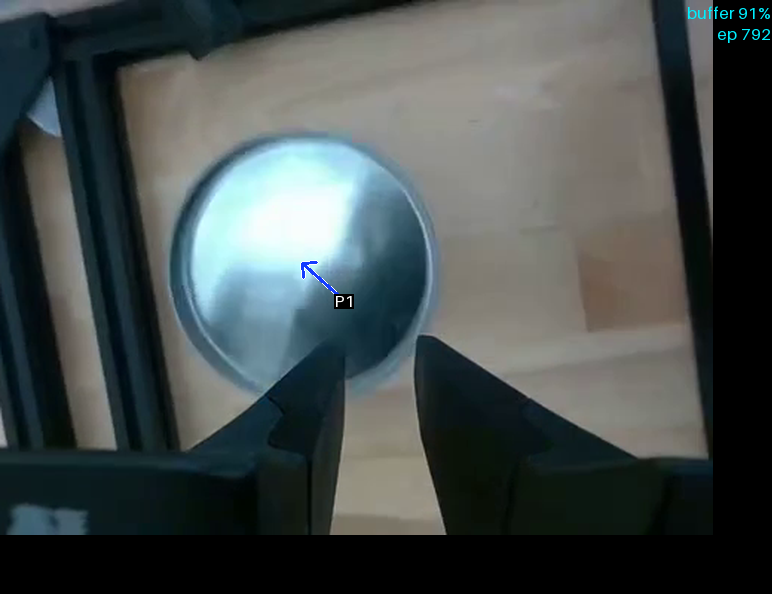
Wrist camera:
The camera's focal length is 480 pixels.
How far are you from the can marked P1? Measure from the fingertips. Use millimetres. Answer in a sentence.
The gap from the gripper tips to the can marked P1 is around 96 mm.

